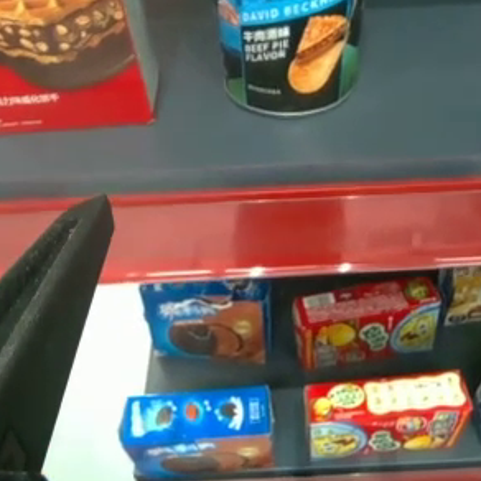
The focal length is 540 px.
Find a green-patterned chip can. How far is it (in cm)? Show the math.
Pixel: (285, 22)
Edge pixels: (221, 31), (359, 31)
Size in the image = 359 - 221 = 138 px
Actual size ≈ 5.8 cm
Depth = focal length × actual size / size in the image = 540 × 5.8 / 138 = 22.7 cm
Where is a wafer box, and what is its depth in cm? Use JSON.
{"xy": [23, 30], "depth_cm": 20.8}
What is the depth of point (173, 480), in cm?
51.1
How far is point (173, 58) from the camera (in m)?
0.28
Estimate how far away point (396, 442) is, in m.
0.50
